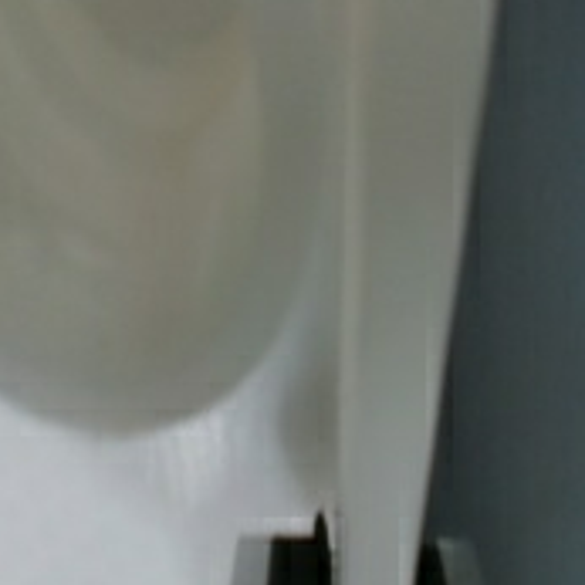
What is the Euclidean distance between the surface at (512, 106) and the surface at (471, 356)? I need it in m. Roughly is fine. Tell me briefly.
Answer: Just about 0.05 m.
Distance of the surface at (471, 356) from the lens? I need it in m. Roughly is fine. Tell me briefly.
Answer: Somewhere near 0.18 m.
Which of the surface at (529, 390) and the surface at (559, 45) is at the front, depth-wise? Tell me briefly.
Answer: The surface at (559, 45), I think.
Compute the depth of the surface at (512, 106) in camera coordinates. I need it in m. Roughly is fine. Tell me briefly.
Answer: Its depth is about 0.15 m.
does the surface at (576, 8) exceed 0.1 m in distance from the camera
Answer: Yes.
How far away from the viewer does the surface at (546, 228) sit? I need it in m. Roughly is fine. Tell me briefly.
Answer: It's 0.17 m away.
